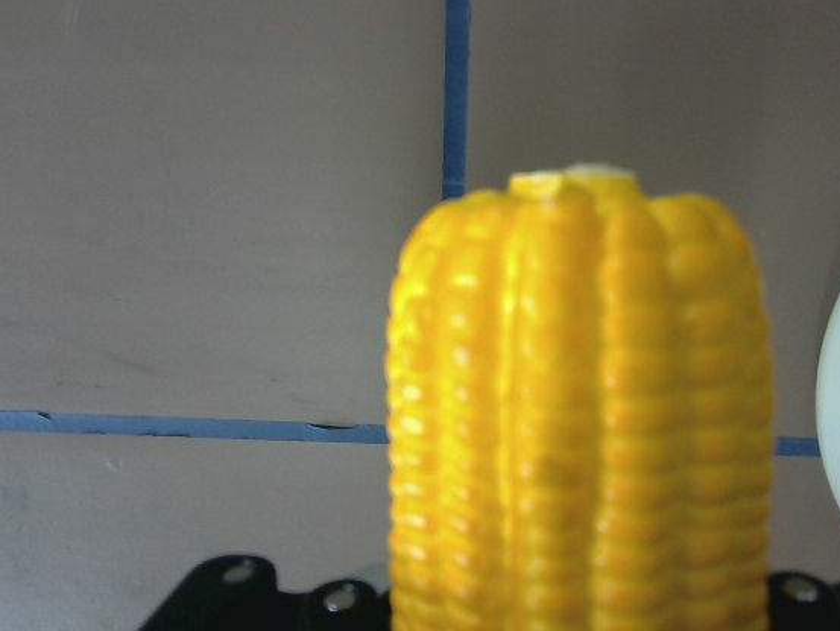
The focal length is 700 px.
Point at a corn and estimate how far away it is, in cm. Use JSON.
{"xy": [579, 368], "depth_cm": 9.3}
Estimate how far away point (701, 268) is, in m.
0.093
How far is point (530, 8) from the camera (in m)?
0.287
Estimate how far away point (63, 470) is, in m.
0.339
